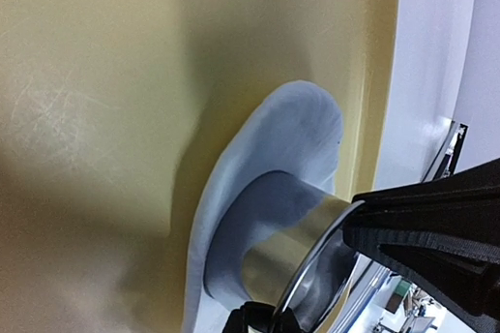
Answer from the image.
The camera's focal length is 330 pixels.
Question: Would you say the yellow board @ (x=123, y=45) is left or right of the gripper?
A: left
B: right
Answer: A

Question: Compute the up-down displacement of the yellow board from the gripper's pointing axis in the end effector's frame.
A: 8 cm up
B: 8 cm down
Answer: A

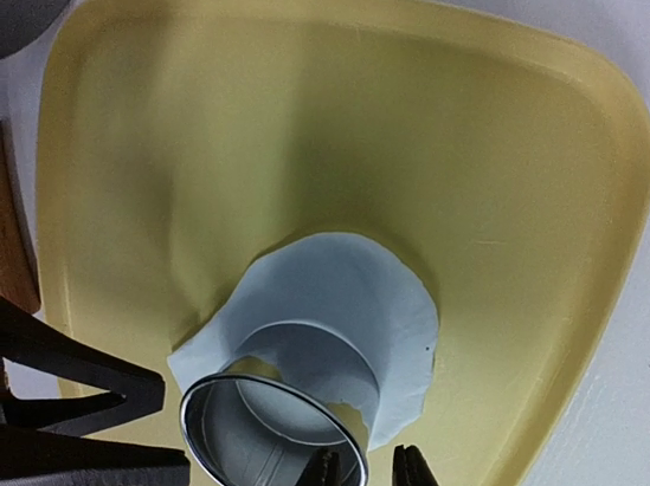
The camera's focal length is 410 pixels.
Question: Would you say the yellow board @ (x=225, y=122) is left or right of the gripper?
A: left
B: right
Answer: A

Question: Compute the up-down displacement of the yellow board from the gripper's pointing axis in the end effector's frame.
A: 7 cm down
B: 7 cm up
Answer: B

